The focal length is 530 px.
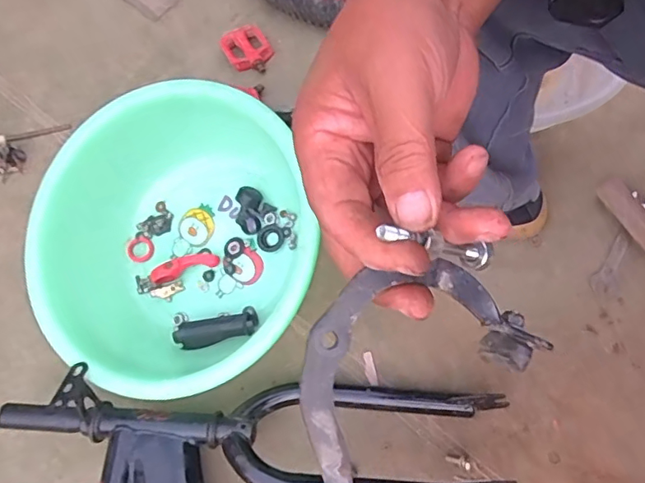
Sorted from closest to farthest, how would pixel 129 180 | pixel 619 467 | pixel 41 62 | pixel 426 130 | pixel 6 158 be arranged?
pixel 426 130 → pixel 619 467 → pixel 129 180 → pixel 6 158 → pixel 41 62

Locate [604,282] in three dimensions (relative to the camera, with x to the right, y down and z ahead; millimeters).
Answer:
(363, 53, 652)

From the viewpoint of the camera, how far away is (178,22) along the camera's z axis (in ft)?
3.15

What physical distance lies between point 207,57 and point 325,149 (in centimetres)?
77.9

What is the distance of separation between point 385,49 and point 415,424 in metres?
0.54

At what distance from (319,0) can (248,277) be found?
465 millimetres

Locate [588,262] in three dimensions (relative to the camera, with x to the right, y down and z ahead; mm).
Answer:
(350, 28, 667)

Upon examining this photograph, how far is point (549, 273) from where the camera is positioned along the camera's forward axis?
0.67 m

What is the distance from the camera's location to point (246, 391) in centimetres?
68.6

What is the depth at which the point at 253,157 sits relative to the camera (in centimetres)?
68.1

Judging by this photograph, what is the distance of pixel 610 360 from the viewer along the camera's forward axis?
0.62 metres

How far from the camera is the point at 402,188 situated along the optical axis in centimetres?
20.1

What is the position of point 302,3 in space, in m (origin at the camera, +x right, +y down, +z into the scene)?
(-0.030, -0.383, 0.854)

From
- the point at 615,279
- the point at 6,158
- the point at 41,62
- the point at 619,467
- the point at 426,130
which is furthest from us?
the point at 41,62

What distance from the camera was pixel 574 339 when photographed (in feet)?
2.09

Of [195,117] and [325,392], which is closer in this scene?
[325,392]

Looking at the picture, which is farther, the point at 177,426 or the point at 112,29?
the point at 112,29

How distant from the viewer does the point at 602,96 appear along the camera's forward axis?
0.64 m

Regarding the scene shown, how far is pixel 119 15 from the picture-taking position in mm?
1043

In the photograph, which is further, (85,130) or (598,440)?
(85,130)

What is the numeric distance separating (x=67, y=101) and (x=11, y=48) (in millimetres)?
221

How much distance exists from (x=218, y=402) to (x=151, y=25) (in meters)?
0.70

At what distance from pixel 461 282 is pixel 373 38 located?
105 millimetres
